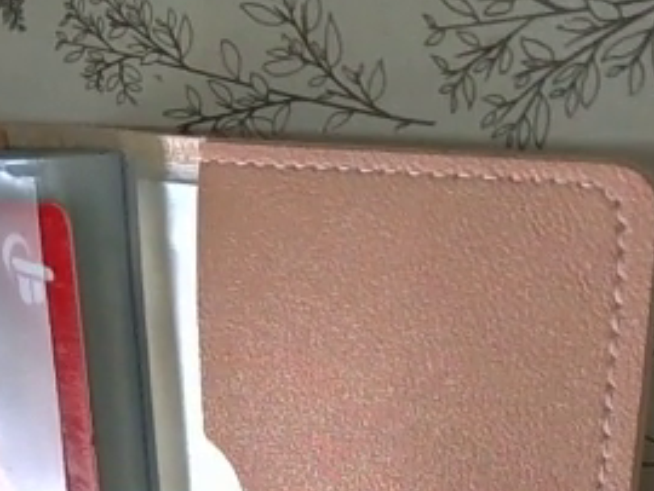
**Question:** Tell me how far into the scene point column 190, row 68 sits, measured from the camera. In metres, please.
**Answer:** Close to 0.137 metres.

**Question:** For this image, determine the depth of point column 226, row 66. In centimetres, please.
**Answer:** It's roughly 13.5 centimetres from the lens.

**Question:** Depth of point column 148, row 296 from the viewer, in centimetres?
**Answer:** Estimated at 13.9 centimetres.

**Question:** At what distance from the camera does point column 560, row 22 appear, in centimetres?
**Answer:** Looks like 11.5 centimetres.

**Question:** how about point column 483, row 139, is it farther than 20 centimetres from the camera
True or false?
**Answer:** false

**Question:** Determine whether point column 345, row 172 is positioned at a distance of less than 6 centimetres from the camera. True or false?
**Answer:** false

